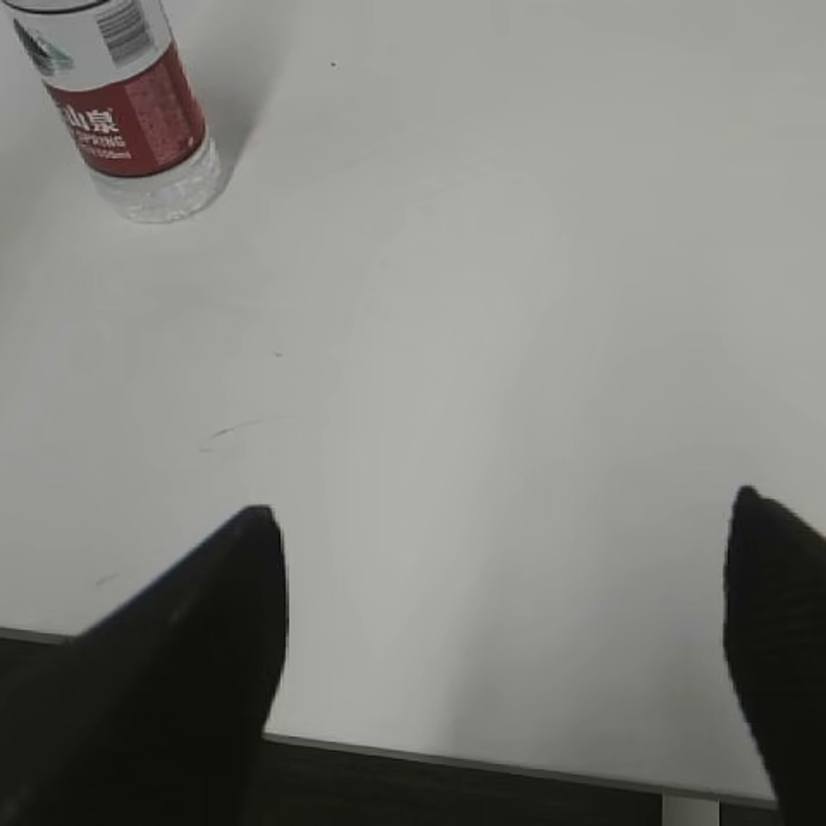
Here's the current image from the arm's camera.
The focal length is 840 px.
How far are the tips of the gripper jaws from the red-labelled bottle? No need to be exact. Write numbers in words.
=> Three hundred forty-four millimetres
